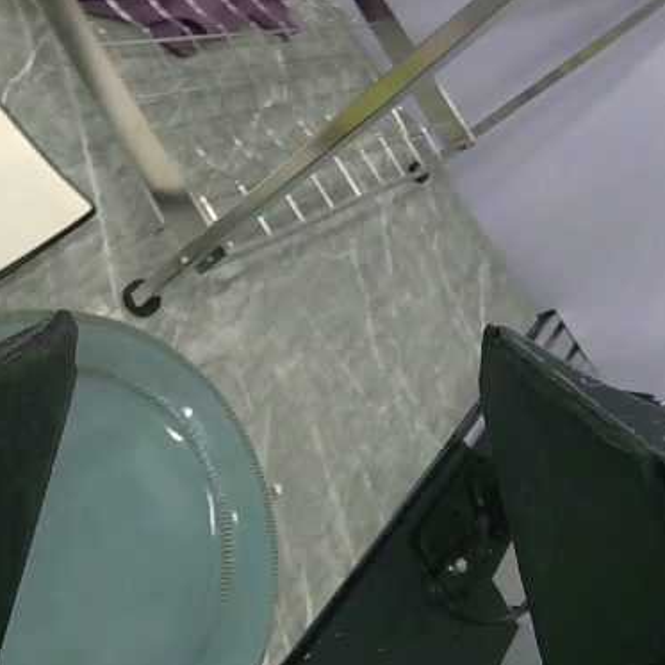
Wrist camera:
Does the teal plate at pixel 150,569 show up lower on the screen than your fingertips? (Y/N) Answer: Y
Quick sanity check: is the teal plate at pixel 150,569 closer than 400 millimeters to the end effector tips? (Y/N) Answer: Y
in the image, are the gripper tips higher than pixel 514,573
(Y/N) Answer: Y
